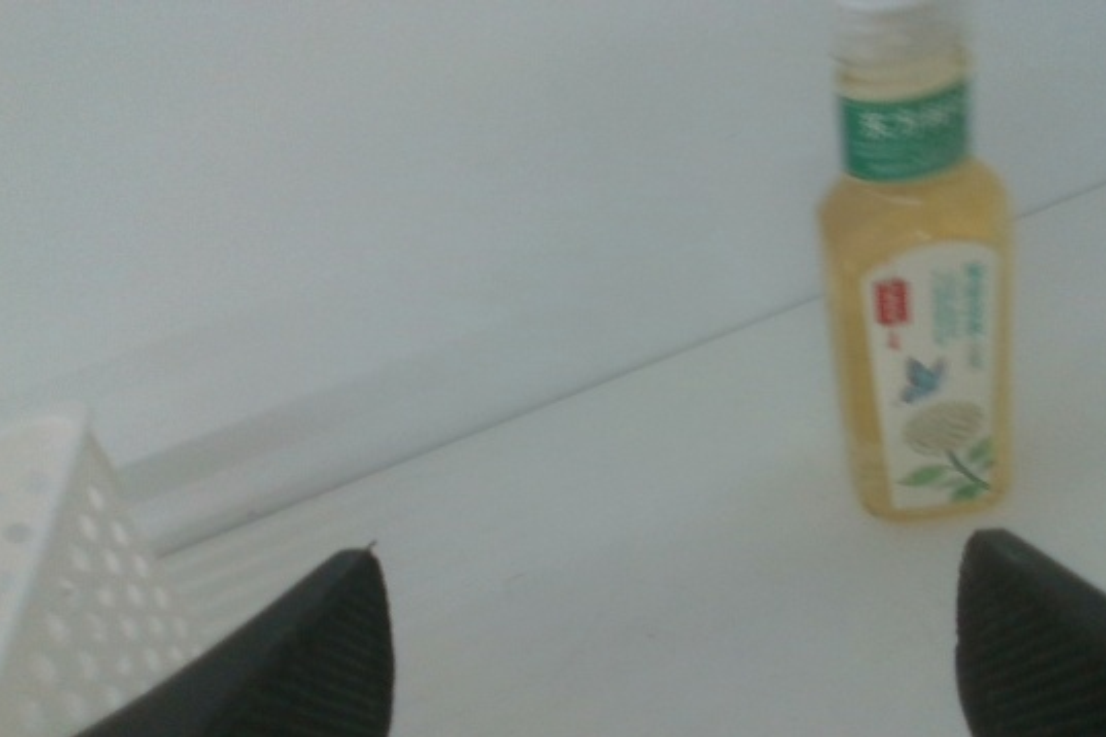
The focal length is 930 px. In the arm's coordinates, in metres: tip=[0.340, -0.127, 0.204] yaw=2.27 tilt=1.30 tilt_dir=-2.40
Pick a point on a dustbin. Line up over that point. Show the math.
Dustbin: pixel (66, 556)
Where the gripper would land: below the picture
Error right in the picture ≈ -0.187 m
Error up in the picture ≈ 0.113 m
Picture right, in the arm's axes = (cos(yaw), sin(yaw)) = (cos(2.27), sin(2.27)) = (-0.644, 0.765)
Picture up, in the arm's axes = (-sin(yaw), cos(yaw)) = (-0.765, -0.644)
Move = error right · picture right + error up · picture up = -0.187 · (-0.644, 0.765) + 0.113 · (-0.765, -0.644) = (0.034, -0.216) m
Goal = tip + move = (0.340, -0.127) + (0.034, -0.216) = (0.374, -0.343) m
Distance to move = √(0.034² + (-0.216)²) = 0.219 m
Already lined up (within 0.02 m)? 0.219 ≥ 0.02, so no
